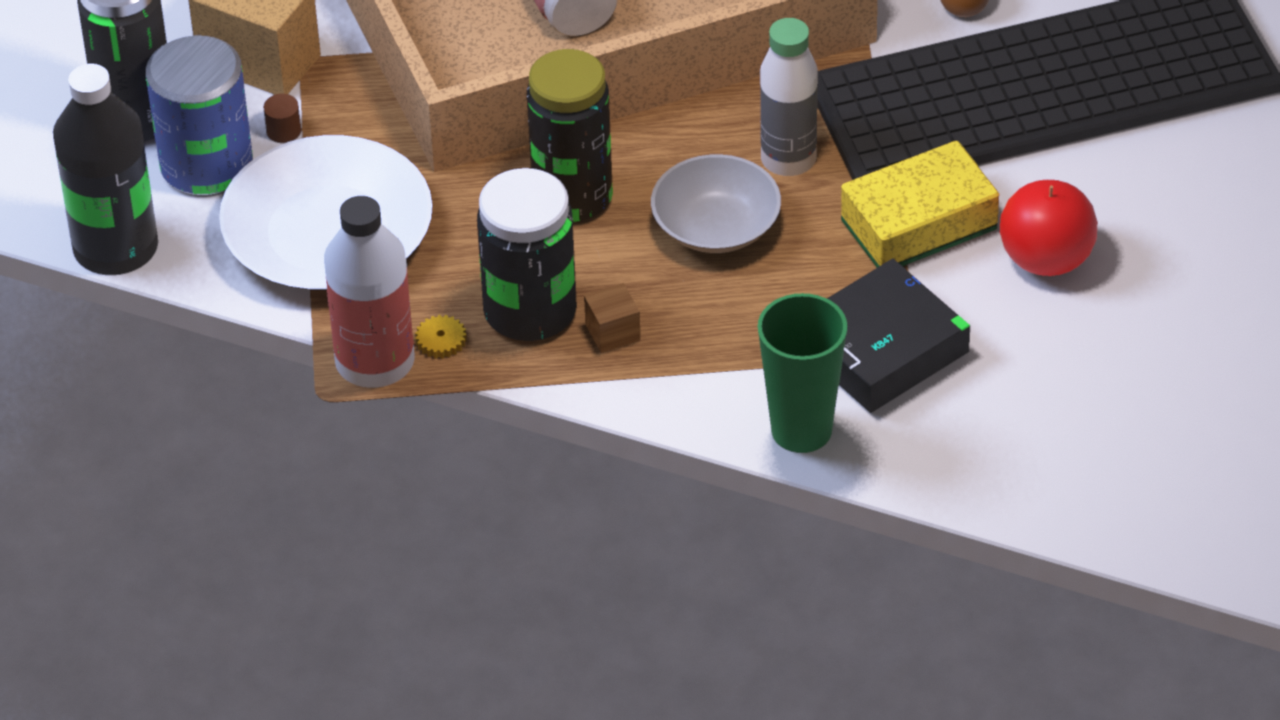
What's the range from the camera to the can @ (199, 114)?
A. 2.02 m B. 5.78 m C. 1.19 m D. 3.42 m
D
Quick check: how far is the can @ (199, 114) from the sponge @ (920, 206)?
A. 1.56 m B. 0.93 m C. 0.56 m D. 0.33 m
C
Please compute the straight-line distance between the jar @ (572, 127) and the cylinder @ (282, 118).
A. 0.27 m B. 0.13 m
A
What's the camera depth reading for the surface at (1035, 77)?
A. 1.63 m B. 7.66 m C. 3.53 m D. 16.61 m
C
Measure the surface at (1074, 585) to the surface at (390, 664), straight line.
A. 0.79 m B. 1.18 m C. 1.77 m D. 2.65 m
B
Find the distance between the cylinder @ (282, 118) and the camera.
A. 0.79 m B. 2.14 m C. 3.51 m D. 1.30 m
C
